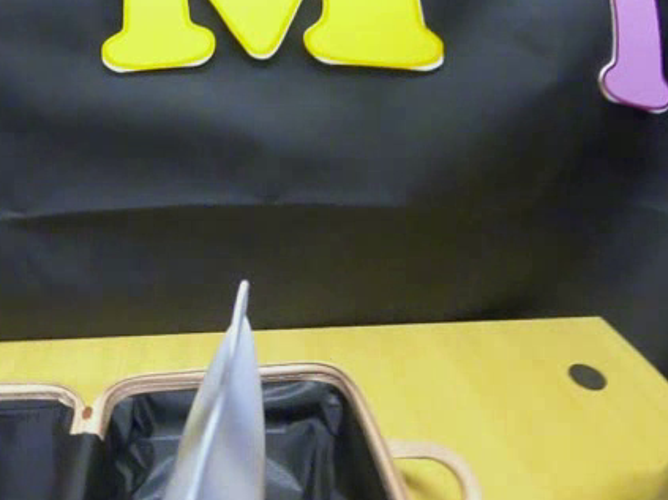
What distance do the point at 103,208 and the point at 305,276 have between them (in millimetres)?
241

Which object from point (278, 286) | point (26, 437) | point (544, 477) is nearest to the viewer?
point (26, 437)

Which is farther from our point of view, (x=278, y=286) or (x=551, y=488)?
(x=278, y=286)

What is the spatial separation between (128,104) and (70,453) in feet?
1.230

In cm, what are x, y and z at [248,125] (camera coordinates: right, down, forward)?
(-7.9, -14.7, 49.5)

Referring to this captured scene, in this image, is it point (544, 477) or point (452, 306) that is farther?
point (452, 306)

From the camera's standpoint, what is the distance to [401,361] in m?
0.557

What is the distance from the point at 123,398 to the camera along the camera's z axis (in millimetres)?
363

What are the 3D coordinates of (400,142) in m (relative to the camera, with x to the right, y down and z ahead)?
(0.076, -0.134, 0.538)

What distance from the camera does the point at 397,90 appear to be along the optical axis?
1.704ft

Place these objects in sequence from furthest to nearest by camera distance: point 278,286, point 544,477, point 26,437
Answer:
point 278,286
point 544,477
point 26,437

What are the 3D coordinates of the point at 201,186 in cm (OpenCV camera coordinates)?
(-13.3, -7.7, 50.4)

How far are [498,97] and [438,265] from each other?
0.244 meters

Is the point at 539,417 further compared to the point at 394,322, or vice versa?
the point at 394,322

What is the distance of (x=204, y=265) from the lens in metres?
0.539

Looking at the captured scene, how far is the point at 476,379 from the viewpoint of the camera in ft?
1.773

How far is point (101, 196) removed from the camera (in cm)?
48.0

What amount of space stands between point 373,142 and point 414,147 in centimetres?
4.7

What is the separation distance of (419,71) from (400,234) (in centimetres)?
21.2

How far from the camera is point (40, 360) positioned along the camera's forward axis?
1.570ft

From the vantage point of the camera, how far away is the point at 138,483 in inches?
12.54

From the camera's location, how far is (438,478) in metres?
0.391

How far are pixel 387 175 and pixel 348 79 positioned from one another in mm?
125
